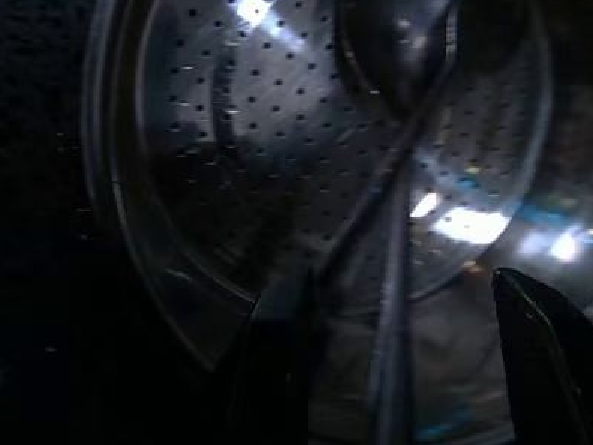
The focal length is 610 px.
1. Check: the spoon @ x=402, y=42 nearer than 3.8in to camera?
No.
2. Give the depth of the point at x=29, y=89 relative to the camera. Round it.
Approx. 6in.
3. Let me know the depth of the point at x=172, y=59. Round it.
Approx. 6in.
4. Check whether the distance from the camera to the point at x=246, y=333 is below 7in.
Yes.
